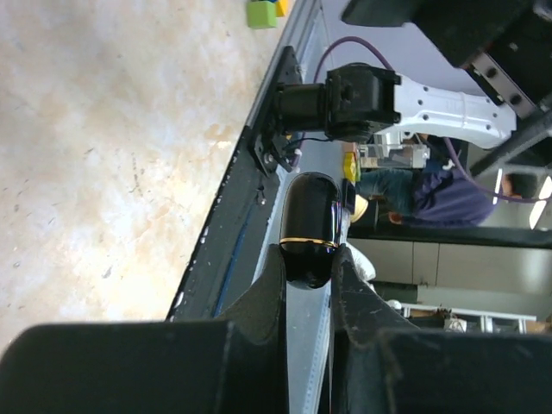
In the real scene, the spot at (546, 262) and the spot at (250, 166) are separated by 4648mm, point to point.
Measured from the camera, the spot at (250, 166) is 442mm away.
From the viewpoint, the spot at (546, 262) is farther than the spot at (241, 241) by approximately 3453mm.
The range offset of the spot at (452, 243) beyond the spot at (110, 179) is 3903mm.
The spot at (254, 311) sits 85mm from the camera.
